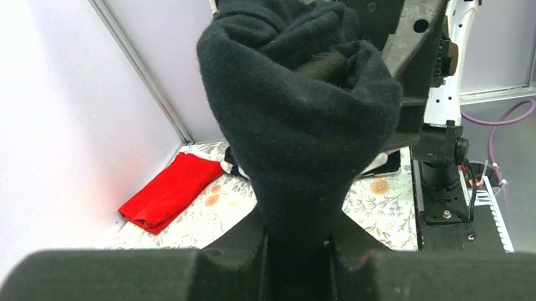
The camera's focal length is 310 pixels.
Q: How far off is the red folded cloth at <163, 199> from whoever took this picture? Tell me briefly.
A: The camera is 76.0 centimetres from the red folded cloth at <163, 199>.
